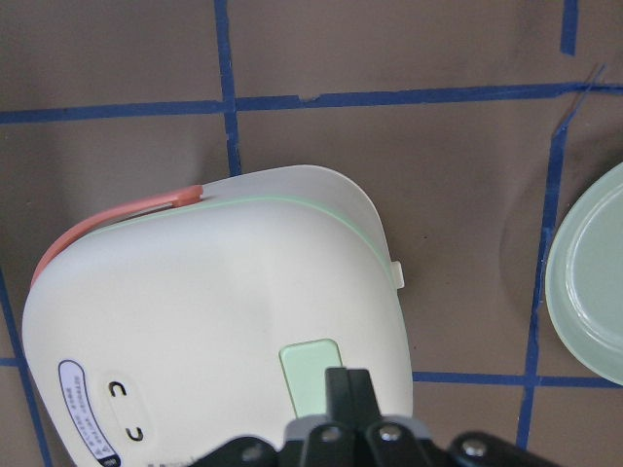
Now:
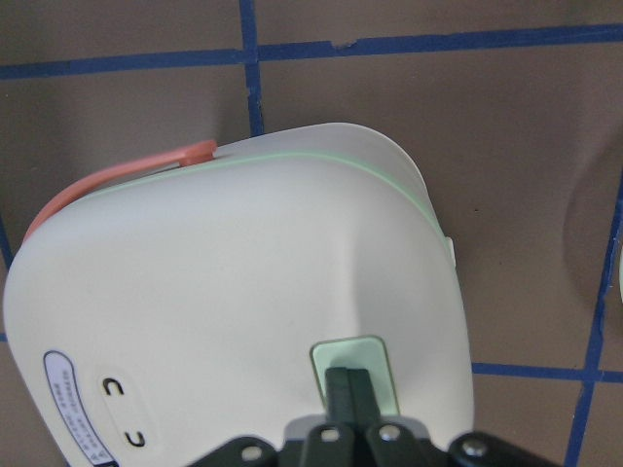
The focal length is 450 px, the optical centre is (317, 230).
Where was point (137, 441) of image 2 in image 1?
[136, 435]
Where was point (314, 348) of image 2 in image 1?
[283, 351]
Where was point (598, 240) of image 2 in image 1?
[528, 262]
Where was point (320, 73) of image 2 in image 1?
[289, 122]
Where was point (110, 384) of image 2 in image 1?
[115, 387]
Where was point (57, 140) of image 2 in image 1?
[53, 178]
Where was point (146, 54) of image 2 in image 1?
[136, 104]
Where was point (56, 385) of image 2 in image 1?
[68, 390]
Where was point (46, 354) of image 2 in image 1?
[61, 363]
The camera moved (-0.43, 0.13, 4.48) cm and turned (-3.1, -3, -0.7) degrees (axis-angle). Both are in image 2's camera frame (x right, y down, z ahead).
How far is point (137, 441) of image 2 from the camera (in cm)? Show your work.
Same point in image 1: (136, 435)
Lens distortion: small
Without the rotation = (136, 435) rotated by (3.1, 3, 0.7) degrees = (164, 401)
Parallax in y = 401 - 441 = -40 px
Pixels from centre = 401 - 230 = 171 px
Depth = (focal length × move down - pixels from centre × move ahead) / parallax = (450 × 0.13 - 171 × 4.48) / (-40) = (58.5 - 766.08) / (-40) = -707.58 / (-40) = 17.7 cm
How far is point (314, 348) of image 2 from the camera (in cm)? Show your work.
Same point in image 1: (283, 351)
Lens distortion: small
Without the rotation = (283, 351) rotated by (3.1, 3, 0.7) degrees = (306, 325)
Parallax in y = 325 - 348 = -23 px
Pixels from centre = 325 - 230 = 95 px
Depth = (focal length × move down - pixels from centre × move ahead) / parallax = (450 × 0.13 - 95 × 4.48) / (-23) = (58.5 - 425.6) / (-23) = -367.1 / (-23) = 16.0 cm
